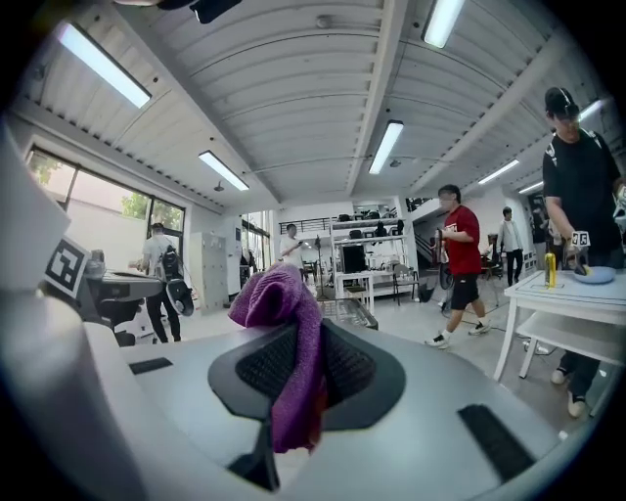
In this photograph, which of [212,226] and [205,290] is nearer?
[205,290]

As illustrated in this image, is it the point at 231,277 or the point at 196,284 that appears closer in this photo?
the point at 196,284

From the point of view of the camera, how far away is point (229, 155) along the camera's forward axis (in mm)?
2148

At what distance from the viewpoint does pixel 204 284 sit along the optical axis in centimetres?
287.2

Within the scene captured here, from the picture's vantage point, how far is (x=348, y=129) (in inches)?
74.44

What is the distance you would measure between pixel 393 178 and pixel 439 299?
312.1 centimetres

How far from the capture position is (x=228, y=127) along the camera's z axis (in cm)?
157.9

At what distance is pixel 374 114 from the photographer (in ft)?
4.672

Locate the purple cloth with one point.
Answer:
[278, 293]

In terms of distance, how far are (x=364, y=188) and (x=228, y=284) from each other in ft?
15.387

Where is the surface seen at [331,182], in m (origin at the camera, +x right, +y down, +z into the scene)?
(0.463, -1.669, 3.582)

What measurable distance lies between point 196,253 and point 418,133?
506.3 cm

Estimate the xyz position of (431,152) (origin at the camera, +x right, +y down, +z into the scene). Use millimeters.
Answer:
(2426, -1955, 2220)

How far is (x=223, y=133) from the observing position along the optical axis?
1.516 metres

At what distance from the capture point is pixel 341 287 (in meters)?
2.460

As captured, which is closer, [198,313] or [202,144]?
[202,144]

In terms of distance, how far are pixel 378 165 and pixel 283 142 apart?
1654 millimetres

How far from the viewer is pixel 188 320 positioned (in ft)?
7.505
